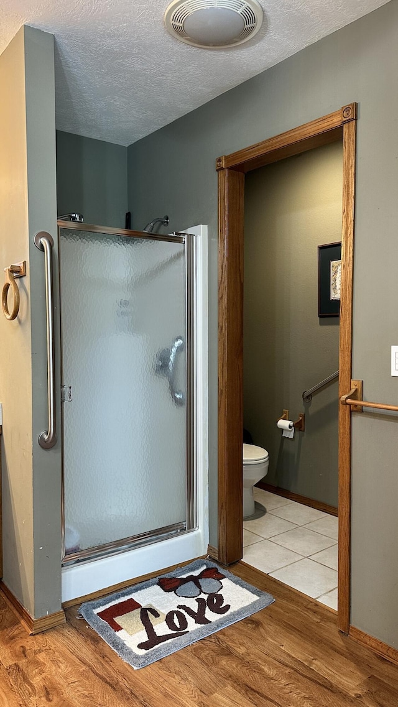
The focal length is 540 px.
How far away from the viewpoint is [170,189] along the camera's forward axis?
10.0 ft

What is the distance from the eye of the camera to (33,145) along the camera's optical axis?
2125mm

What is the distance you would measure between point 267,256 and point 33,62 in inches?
86.3

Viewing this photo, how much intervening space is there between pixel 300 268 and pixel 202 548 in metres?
1.95

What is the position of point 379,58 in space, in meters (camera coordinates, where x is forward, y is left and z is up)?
(1.97, -0.66, 1.08)

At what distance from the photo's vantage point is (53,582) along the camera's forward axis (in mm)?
2254

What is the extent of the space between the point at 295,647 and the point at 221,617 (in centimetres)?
34

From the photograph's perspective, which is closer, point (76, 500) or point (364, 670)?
point (364, 670)

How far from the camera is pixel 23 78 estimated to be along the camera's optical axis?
211cm

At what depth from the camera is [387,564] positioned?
79.5 inches

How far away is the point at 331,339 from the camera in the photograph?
3.52m

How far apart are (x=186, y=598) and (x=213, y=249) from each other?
168 centimetres

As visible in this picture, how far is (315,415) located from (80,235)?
2033 mm

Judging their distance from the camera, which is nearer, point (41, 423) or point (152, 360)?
point (41, 423)

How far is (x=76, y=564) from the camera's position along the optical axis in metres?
2.46

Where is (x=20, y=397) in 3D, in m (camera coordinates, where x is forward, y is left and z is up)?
(2.26, 0.75, -0.18)

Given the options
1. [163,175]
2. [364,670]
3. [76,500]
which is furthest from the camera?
[163,175]

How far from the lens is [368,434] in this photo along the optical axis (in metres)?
2.06

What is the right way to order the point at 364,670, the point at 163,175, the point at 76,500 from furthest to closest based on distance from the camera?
the point at 163,175 → the point at 76,500 → the point at 364,670

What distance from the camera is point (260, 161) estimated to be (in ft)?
8.39

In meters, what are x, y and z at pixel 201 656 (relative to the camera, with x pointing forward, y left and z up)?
(2.04, -0.01, -1.15)

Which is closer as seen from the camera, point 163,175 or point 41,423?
point 41,423

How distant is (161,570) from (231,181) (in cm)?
198
